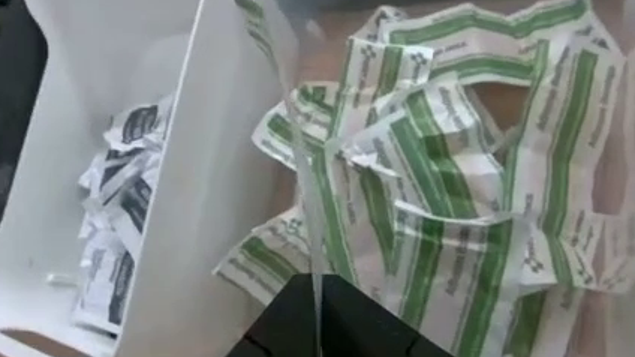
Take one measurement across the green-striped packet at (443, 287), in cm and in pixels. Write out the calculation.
Actual span ~ 3.8 cm
Edge pixels: (389, 281), (515, 297)
Span in pixels = sqrt((515 - 389)**2 + (297 - 281)**2) = 127 px
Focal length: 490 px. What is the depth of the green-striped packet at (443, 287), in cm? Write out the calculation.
Distance = focal length * actual span / span in pixels = 490 * 3.8 / 127 = 14.7 cm
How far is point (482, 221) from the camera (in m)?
0.15
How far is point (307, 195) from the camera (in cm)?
18.0
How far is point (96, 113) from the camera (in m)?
0.30
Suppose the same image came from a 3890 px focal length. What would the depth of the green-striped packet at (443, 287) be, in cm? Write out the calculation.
Distance = focal length * actual span / span in pixels = 3890 * 3.8 / 127 = 116.4 cm
